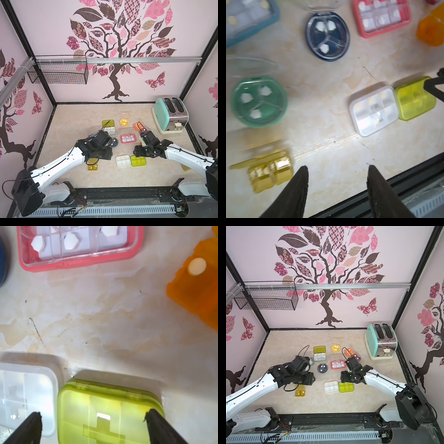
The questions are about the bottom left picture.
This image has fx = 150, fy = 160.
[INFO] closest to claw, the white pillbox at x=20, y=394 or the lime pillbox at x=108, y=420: lime pillbox
